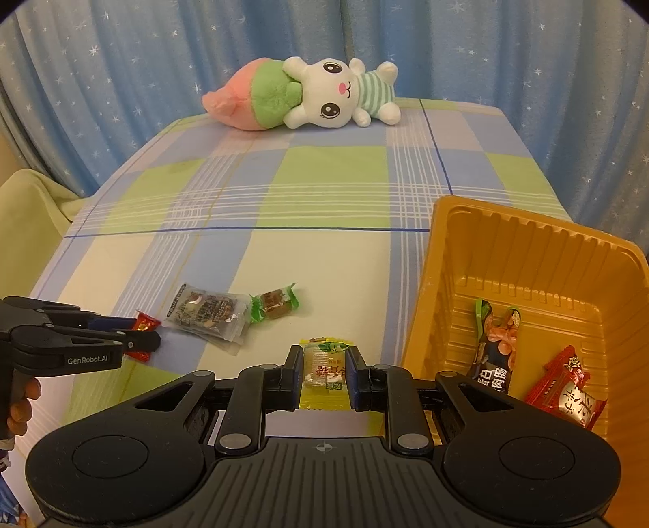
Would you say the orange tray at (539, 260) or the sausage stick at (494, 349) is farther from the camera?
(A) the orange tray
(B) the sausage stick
A
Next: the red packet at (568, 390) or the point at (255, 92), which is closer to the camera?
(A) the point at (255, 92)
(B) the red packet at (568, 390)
B
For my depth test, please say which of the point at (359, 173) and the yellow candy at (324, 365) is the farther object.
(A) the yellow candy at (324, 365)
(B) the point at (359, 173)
B
